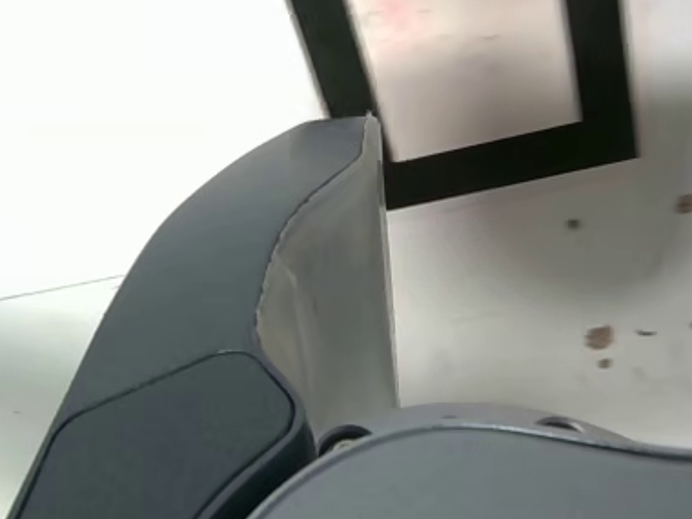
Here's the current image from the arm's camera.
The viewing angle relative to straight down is 37°.
